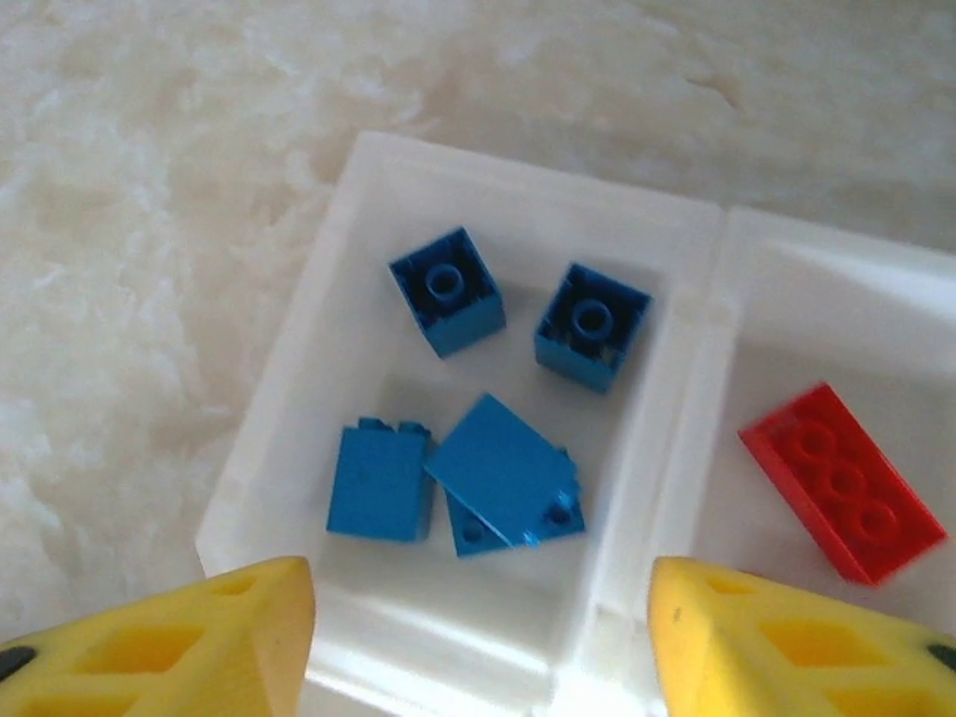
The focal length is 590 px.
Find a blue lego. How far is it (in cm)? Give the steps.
Position in the image: (445, 284)
Edge pixels: (413, 313), (489, 273)
Size in the image = sqrt((489 - 413)**2 + (313 - 273)**2) = 86 px
Real size ~ 3.1 cm
Depth = focal length * real size / size in the image = 590 * 3.1 / 86 = 21.3 cm
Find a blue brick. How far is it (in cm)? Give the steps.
Position in the image: (383, 492)
Edge pixels: (376, 539), (389, 426)
Size in the image = sqrt((389 - 376)**2 + (539 - 426)**2) = 114 px
Real size ~ 4.0 cm
Depth = focal length * real size / size in the image = 590 * 4.0 / 114 = 20.7 cm
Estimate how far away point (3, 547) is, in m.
0.258
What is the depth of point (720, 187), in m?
0.261
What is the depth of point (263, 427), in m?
0.175
